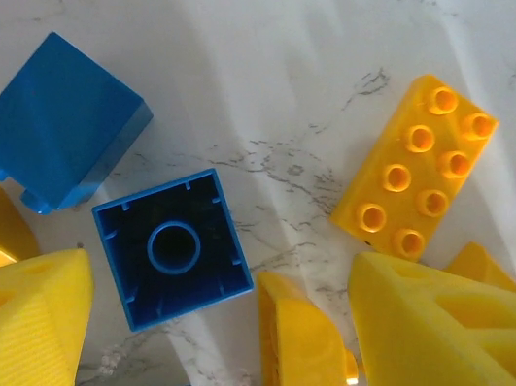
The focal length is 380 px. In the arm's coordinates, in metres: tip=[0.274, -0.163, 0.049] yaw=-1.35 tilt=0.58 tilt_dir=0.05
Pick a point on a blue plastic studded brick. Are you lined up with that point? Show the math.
Blue plastic studded brick: at (170, 240)
Spot straight below the gripper: (211, 247)
Gap right in the picture ≈ -0.013 m
Gap up in the picture ≈ 0.002 m
Picture right, in the arm's axes = (cos(yaw), sin(yaw)) = (cos(-1.35), sin(-1.35)) = (0.219, -0.976)
Picture up, in the arm's axes = (-sin(yaw), cos(yaw)) = (0.976, 0.219)
Move = gap right × picture right + gap up × picture up = -0.013 × (0.219, -0.976) + 0.002 × (0.976, 0.219) = (-0.001, 0.013) m
Goal = tip + move = (0.274, -0.163) + (-0.001, 0.013) = (0.273, -0.150) m
Length of the move = √((-0.001)² + 0.013²) = 0.013 m
Lined up (within 0.02 m)? 0.013 < 0.02, so yes
